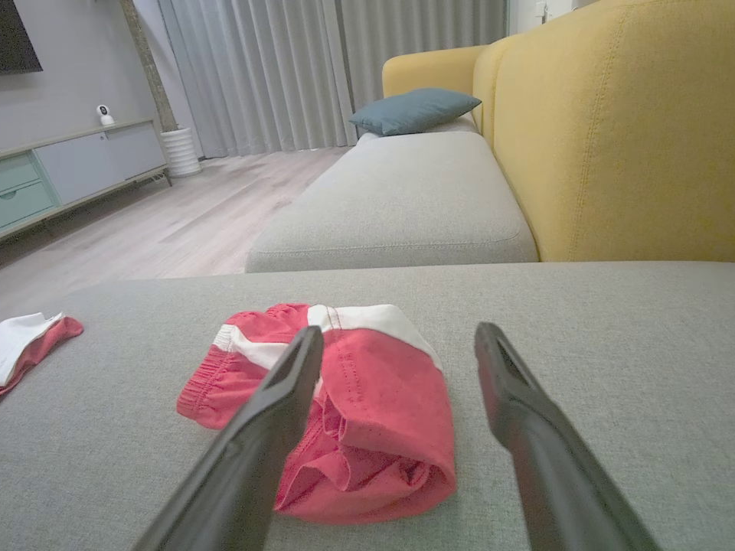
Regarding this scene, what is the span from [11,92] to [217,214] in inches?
57.64

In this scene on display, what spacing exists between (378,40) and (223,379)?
12.469 feet

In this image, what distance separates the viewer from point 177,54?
3.773 metres

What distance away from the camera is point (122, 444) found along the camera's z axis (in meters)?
0.295

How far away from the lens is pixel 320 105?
3736mm

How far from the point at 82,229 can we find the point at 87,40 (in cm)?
153.4

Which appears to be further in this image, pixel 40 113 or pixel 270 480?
pixel 40 113

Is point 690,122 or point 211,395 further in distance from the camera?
point 690,122

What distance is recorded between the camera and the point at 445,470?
0.184 m

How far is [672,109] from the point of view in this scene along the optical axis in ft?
1.476

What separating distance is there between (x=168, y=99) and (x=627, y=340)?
385.6cm

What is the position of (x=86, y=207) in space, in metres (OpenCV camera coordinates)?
(-2.015, -0.482, 2.835)

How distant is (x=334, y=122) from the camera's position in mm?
3771

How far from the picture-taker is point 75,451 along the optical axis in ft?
0.974

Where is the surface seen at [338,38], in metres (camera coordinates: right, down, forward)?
(-0.245, -2.062, 3.447)

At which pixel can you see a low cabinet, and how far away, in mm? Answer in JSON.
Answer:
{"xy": [17, 184], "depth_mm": 2035}

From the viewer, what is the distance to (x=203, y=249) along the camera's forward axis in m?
1.770

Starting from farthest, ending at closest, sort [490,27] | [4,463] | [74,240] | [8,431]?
[490,27], [74,240], [8,431], [4,463]
